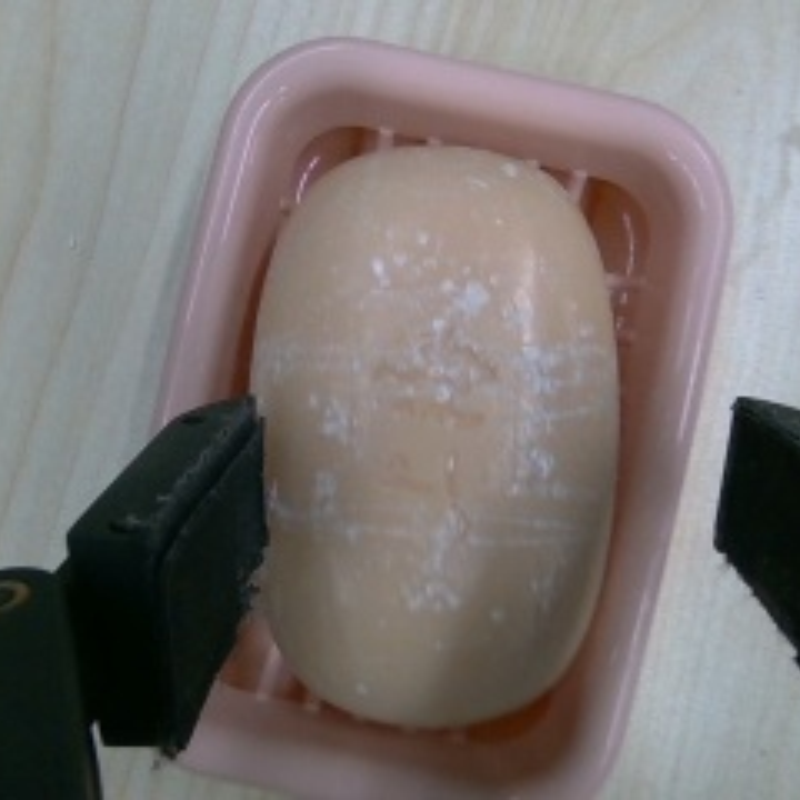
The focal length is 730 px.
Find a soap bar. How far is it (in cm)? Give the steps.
Location: (438, 341)
Opposite edges: (435, 148), (435, 725)
Apparent size = 725 − 148 = 577 px
Actual size ≈ 8.8 cm
Depth = focal length × actual size / apparent size = 730 × 8.8 / 577 = 11.1 cm
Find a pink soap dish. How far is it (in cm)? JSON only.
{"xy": [345, 98], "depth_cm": 12.4}
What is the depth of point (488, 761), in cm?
12.0
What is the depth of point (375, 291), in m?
0.104
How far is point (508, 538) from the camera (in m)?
0.103
